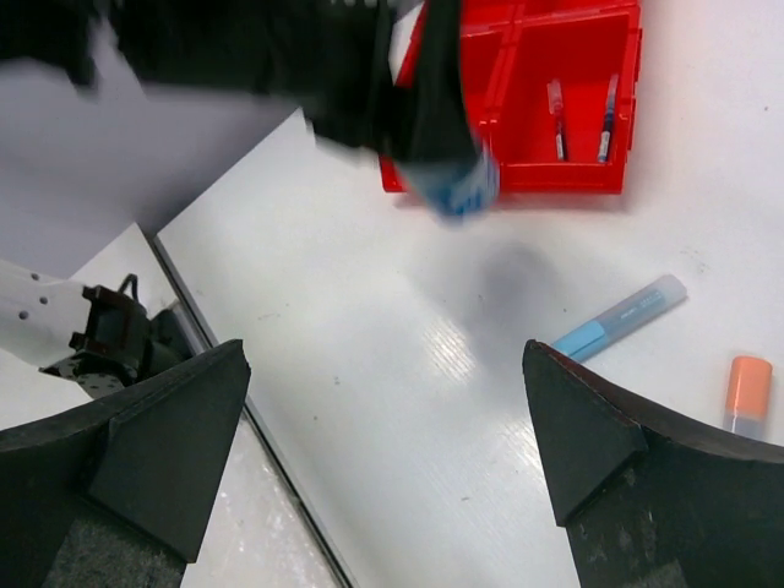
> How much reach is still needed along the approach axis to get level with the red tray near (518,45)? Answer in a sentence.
Along the gripper's pointing direction, the red tray near (518,45) lies ahead of the fingertips by 42.0 cm.
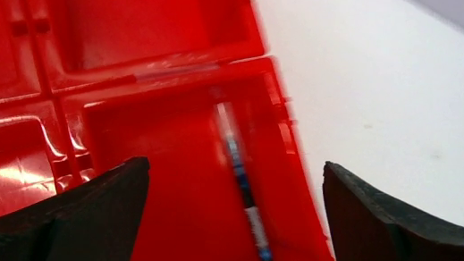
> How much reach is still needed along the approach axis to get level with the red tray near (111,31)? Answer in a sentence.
Along the gripper's pointing direction, the red tray near (111,31) lies ahead of the fingertips by 13.3 cm.
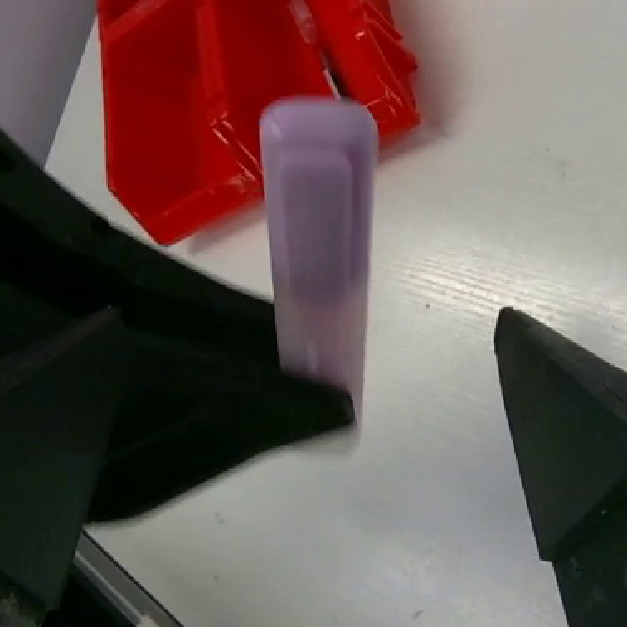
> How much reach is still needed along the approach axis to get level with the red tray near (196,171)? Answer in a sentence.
Along the gripper's pointing direction, the red tray near (196,171) lies ahead of the fingertips by 31.9 cm.
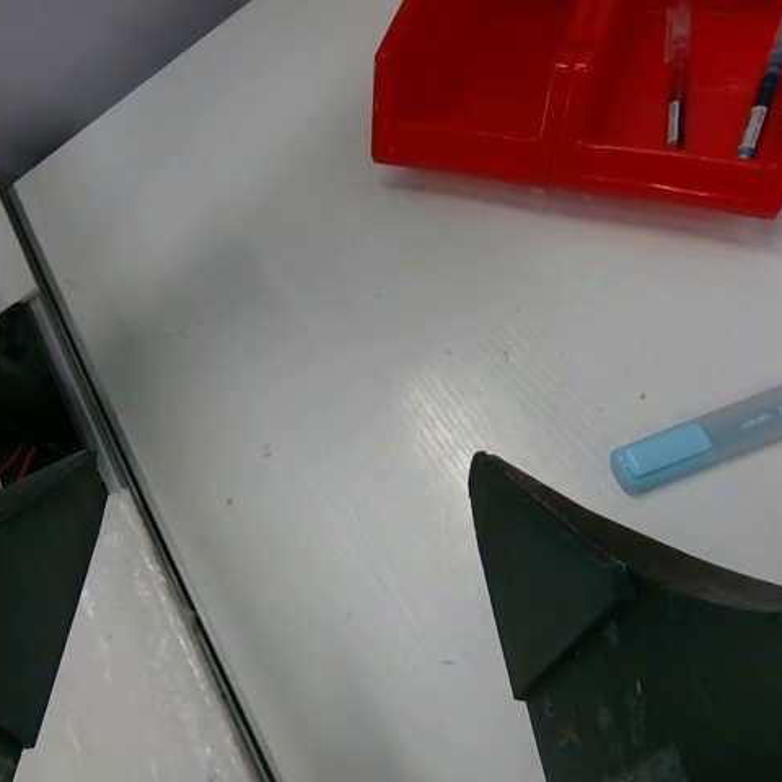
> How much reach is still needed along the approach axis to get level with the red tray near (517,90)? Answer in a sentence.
Along the gripper's pointing direction, the red tray near (517,90) lies ahead of the fingertips by 36.6 cm.
